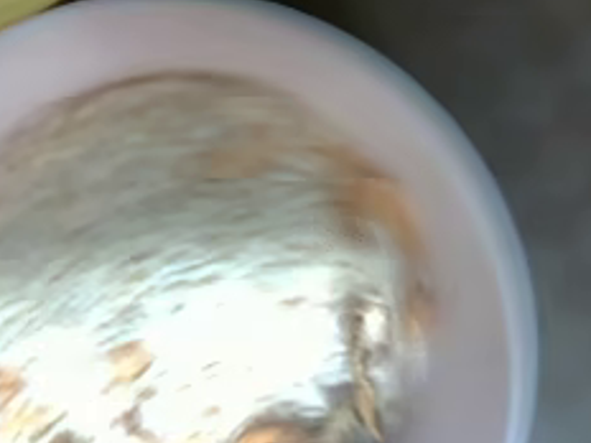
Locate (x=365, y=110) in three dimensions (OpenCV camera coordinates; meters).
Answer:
(0.013, -0.021, 0.159)

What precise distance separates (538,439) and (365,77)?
0.292ft

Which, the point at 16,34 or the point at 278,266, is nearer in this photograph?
the point at 16,34

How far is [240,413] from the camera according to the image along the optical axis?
0.171 metres

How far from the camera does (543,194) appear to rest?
178mm

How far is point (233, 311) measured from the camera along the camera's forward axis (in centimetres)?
17.0

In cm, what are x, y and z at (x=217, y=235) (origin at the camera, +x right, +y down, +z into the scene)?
(-1.6, 0.3, 16.8)

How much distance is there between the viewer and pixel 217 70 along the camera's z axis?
6.30 inches

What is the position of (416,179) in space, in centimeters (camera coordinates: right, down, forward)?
(2.3, -0.8, 16.0)

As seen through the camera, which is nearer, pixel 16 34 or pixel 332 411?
pixel 16 34

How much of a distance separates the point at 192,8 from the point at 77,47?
0.023 m

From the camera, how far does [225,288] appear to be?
6.67 inches

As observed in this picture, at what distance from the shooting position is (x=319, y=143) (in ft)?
0.538

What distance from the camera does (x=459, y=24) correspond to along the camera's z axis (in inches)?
6.95

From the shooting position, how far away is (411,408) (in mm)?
167

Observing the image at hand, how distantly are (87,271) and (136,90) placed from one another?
0.037 m

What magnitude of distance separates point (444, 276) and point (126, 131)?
6.9cm

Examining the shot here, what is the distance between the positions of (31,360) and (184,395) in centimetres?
3.2

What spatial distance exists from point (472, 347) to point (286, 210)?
0.046 metres

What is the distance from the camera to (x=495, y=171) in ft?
0.585
